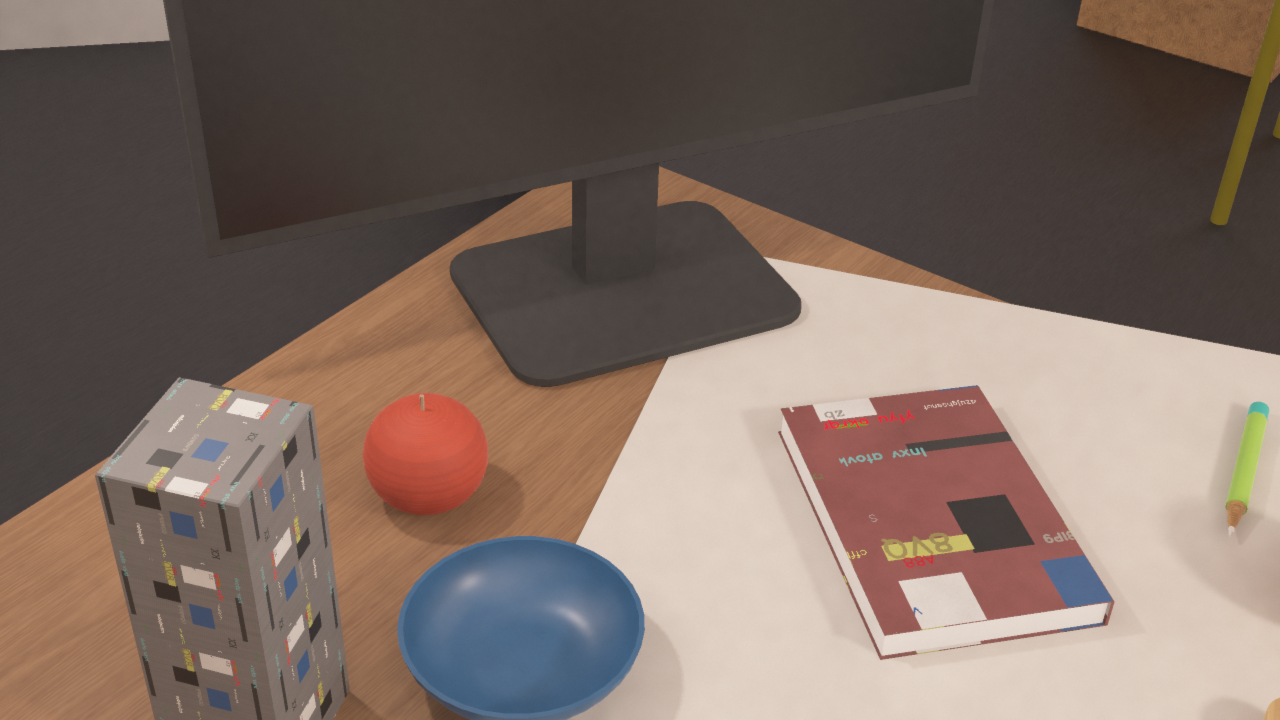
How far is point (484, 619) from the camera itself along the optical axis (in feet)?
2.820

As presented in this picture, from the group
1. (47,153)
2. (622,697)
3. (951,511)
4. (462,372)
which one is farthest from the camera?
(47,153)

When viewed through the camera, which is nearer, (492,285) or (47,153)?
(492,285)

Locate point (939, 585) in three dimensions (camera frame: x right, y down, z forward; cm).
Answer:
(16.8, 12.6, 86.9)

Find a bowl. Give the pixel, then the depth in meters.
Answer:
(521, 629), 0.855 meters

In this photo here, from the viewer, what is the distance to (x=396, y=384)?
1034mm

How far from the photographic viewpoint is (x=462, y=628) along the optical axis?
852mm

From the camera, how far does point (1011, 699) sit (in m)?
0.830

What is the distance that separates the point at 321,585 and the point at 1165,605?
476mm

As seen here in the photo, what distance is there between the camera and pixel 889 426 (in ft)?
3.213

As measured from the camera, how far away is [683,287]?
3.656 ft

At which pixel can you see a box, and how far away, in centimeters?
[227, 557], 67.3 centimeters

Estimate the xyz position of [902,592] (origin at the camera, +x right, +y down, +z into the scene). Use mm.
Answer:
(146, 129, 863)

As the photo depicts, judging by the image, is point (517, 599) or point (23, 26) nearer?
point (517, 599)

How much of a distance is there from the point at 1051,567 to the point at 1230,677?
0.110 meters

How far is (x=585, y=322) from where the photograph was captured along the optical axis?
1.077 meters

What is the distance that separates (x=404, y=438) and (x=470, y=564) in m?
0.085

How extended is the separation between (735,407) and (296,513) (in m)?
0.383

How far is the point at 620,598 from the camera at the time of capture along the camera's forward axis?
0.849 m
